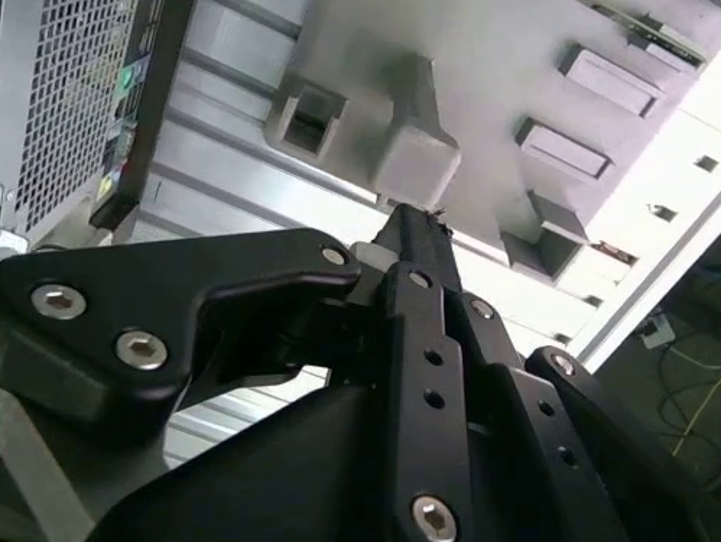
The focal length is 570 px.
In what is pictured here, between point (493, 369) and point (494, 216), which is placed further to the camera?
point (494, 216)

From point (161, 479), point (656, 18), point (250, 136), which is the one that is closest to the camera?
point (161, 479)

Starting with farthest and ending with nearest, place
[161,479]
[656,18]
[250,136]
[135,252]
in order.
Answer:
[250,136] → [656,18] → [135,252] → [161,479]

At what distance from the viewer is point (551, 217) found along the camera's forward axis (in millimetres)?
343

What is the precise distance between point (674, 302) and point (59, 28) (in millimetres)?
1408

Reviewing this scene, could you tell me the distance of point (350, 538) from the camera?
0.216 ft

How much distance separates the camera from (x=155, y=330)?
7.5 cm

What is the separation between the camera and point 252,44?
13.19 inches

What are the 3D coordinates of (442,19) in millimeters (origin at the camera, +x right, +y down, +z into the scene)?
(46, -140, 315)

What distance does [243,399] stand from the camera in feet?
1.603

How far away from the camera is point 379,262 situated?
0.435 feet

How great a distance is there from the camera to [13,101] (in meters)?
0.203

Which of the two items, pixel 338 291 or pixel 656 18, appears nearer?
pixel 338 291

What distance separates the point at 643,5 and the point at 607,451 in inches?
11.42

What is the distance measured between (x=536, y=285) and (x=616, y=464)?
0.324 m

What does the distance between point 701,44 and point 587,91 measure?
64mm

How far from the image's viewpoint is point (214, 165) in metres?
0.377

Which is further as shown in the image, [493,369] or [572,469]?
[493,369]

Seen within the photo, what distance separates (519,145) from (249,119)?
16.7 centimetres

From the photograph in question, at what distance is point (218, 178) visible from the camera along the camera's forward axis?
0.382 meters

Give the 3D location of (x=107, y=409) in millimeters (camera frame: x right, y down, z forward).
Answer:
(-29, 16, 67)

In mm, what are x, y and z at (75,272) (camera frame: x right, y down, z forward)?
(-39, 0, 78)

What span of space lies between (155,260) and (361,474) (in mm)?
44
